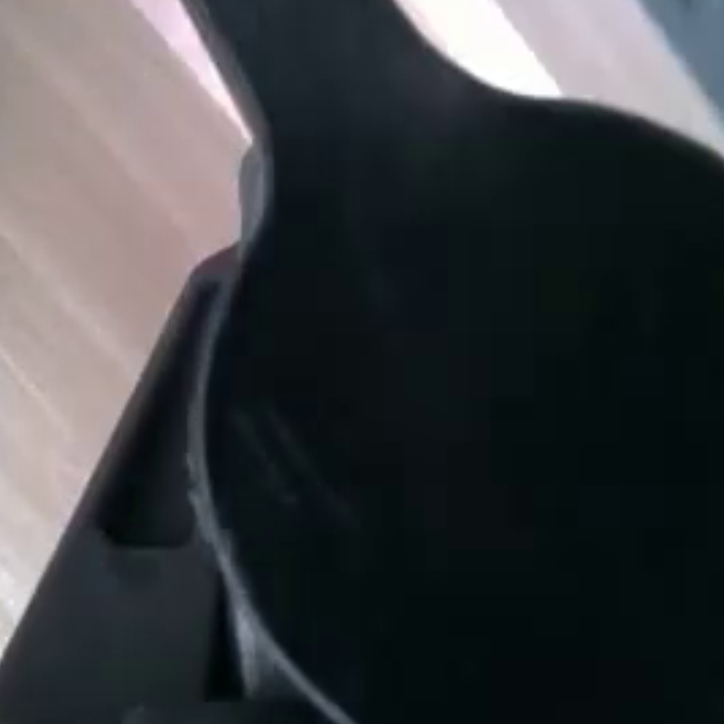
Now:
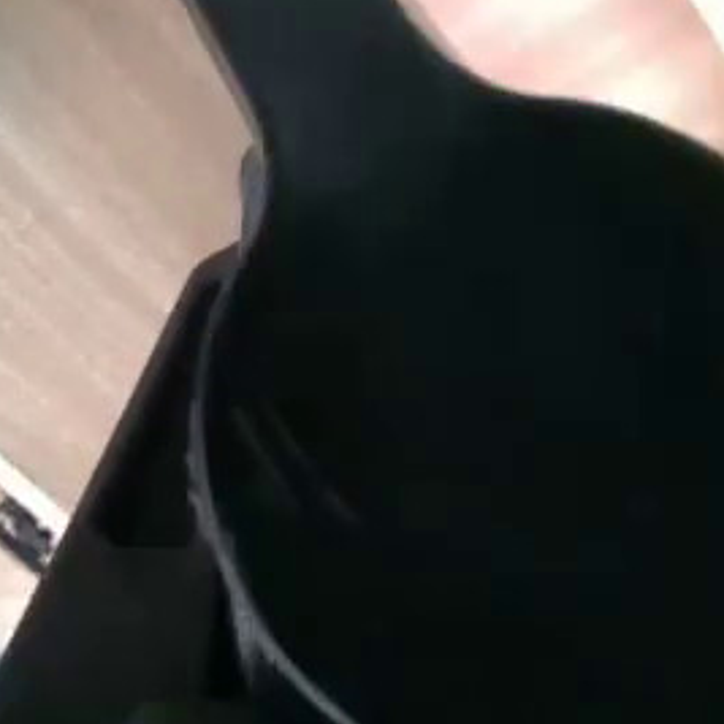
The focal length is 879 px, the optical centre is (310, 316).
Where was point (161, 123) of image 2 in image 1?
[56, 410]
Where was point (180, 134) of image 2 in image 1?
[78, 421]
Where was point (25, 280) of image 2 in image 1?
out of view
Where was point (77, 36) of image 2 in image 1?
out of view
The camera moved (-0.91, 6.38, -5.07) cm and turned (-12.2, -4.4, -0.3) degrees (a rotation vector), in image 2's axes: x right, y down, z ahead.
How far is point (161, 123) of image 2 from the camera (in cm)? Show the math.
Match in image 1: (56, 410)
Lens distortion: small
Corrected for the turn = (56, 410) rotated by (12.2, 4.4, 0.3) degrees = (128, 221)
Parallax in y = 221 - 123 = 98 px
Pixels from centre = 221 - 316 = -95 px
Depth = (focal length * move down - pixels from centre * move ahead) / parallax = (879 * 6.38 - (-95) * (-5.07)) / 98 = (5608.02 - 481.65) / 98 = 5126.37 / 98 = 52.3 cm
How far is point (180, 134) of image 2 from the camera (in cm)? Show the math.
Match in image 1: (78, 421)
Lens distortion: small
Corrected for the turn = (78, 421) rotated by (12.2, 4.4, 0.3) degrees = (150, 232)
Parallax in y = 232 - 134 = 98 px
Pixels from centre = 232 - 316 = -84 px
Depth = (focal length * move down - pixels from centre * move ahead) / parallax = (879 * 6.38 - (-84) * (-5.07)) / 98 = (5608.02 - 425.88) / 98 = 5182.14 / 98 = 52.9 cm
